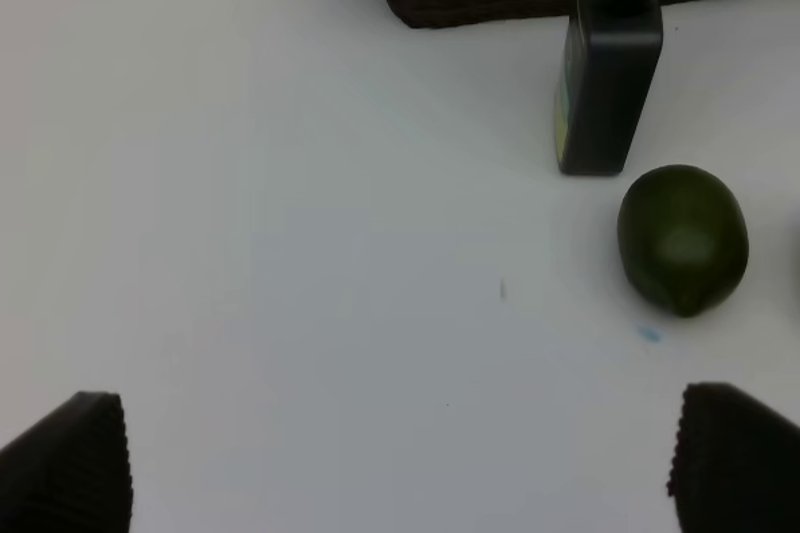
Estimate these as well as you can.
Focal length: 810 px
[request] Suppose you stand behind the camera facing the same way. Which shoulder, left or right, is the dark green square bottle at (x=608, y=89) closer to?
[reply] Right
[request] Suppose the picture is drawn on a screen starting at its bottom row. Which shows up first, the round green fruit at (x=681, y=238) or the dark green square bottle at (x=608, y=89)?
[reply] The round green fruit
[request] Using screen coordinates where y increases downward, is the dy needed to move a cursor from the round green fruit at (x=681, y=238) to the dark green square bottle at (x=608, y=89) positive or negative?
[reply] Negative
